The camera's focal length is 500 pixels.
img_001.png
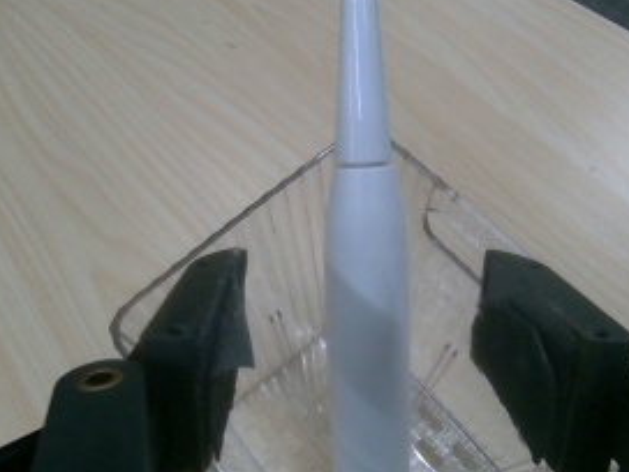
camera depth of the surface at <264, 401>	21.7 centimetres
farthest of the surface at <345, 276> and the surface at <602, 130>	The surface at <602, 130>
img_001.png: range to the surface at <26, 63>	33.6 centimetres
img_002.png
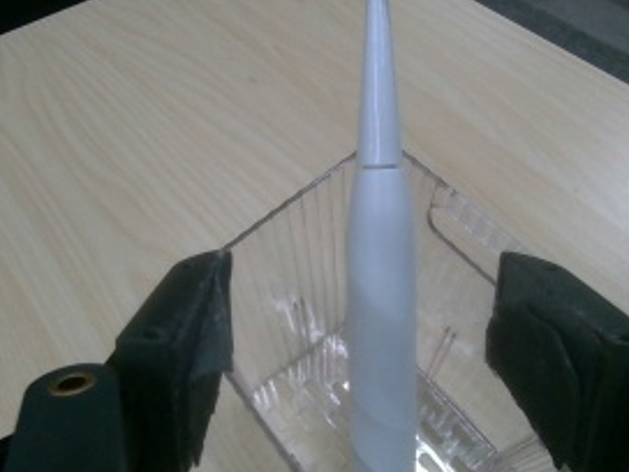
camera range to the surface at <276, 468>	22.3 centimetres
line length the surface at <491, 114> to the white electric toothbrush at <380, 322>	23.7 centimetres
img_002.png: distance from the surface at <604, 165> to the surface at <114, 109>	33.3 centimetres
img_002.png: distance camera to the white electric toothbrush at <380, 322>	16.3 centimetres
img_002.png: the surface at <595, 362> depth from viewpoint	6.9 centimetres
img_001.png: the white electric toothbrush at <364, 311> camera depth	13.3 centimetres
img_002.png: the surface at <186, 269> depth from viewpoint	8.8 centimetres
